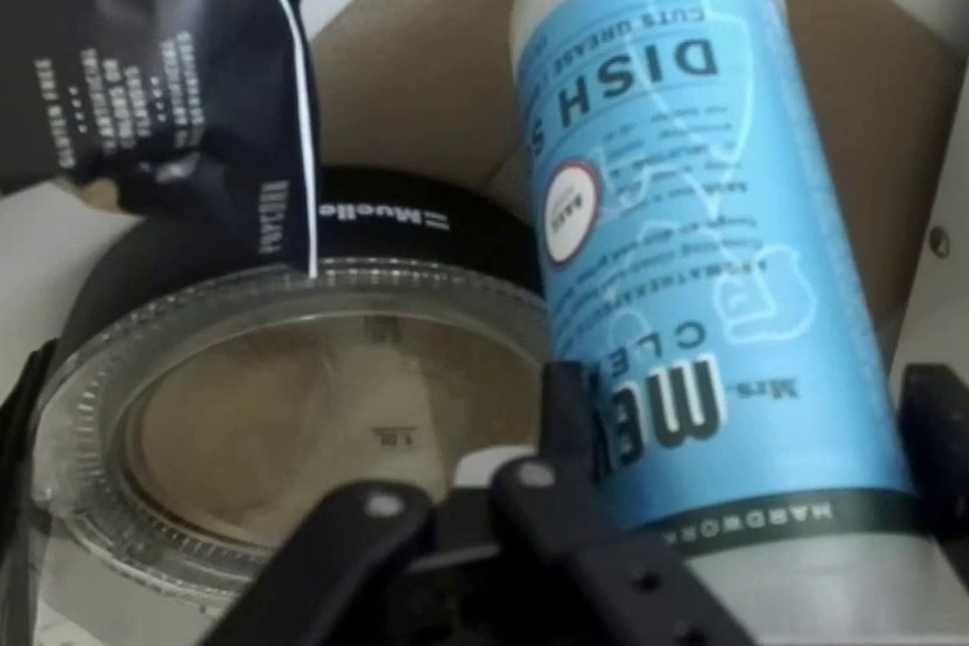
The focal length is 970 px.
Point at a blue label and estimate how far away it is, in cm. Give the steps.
Pixel: (715, 230)
Opposite edges: (548, 300), (839, 218)
Apparent size = sqrt((839 - 548)**2 + (300 - 218)**2) = 302 px
True size ~ 5.3 cm
Depth = focal length * true size / apparent size = 970 * 5.3 / 302 = 17.0 cm
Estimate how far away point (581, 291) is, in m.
0.168
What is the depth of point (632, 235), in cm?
16.2
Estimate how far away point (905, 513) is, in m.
0.143
